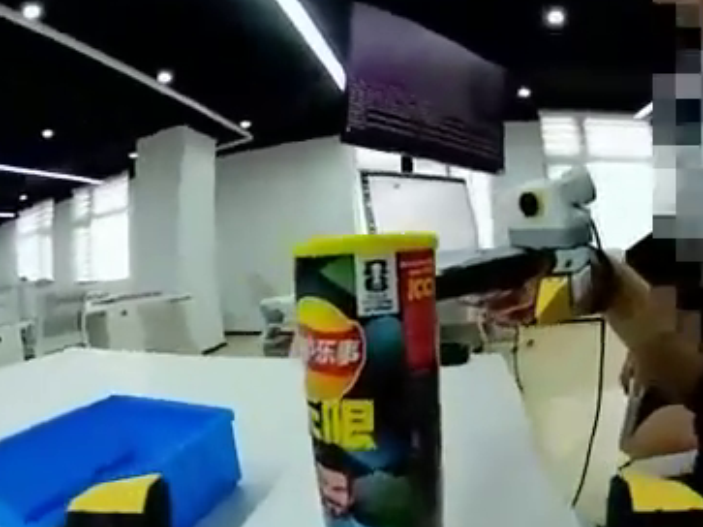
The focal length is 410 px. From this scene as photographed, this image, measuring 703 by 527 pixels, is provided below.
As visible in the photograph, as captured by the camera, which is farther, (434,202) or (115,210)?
(115,210)

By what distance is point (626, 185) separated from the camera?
12.441 ft

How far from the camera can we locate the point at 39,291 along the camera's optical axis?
206.4 centimetres

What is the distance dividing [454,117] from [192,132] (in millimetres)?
4244

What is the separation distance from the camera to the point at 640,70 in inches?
119.55

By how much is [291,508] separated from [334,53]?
334.5 centimetres

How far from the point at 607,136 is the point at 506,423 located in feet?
15.463

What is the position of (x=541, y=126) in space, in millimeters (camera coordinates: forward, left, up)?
(4192, -2163, 1623)

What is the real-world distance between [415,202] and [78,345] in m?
2.560

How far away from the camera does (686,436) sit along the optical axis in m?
0.486

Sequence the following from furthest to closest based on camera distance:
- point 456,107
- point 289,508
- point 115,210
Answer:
point 115,210 → point 456,107 → point 289,508

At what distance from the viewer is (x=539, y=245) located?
0.347 meters

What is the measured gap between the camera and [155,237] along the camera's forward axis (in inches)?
170.81

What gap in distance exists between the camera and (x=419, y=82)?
96.2 centimetres

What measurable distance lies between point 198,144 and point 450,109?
4260mm

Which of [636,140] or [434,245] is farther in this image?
[636,140]

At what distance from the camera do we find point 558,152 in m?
4.093

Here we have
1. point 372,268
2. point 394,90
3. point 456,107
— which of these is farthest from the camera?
point 456,107

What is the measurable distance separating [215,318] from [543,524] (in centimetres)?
479.6

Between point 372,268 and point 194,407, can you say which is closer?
point 372,268

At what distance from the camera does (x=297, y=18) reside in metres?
2.422

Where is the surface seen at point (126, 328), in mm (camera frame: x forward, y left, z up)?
(2799, 1754, -471)

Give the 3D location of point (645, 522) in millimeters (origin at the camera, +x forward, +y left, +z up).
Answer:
(58, -64, -56)
